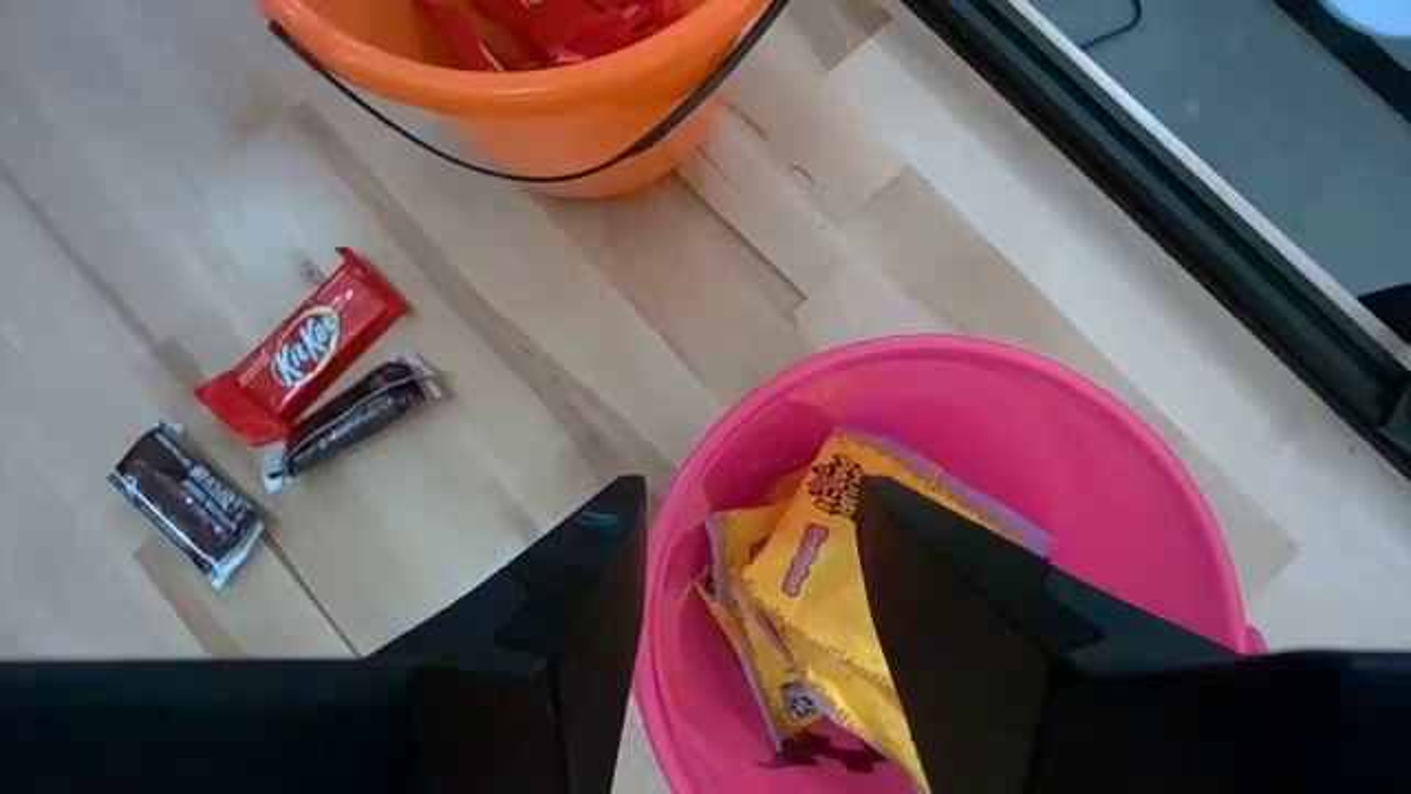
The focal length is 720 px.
**Question:** In an unaltered print of this photo, which half, left or right, should you tell a friend to check for the dark brown candy bar at x=184, y=495?
**Answer:** left

**Question:** Which way should the gripper drift, left or right, to steer clear of the dark brown candy bar at x=184, y=495?
**Answer:** right

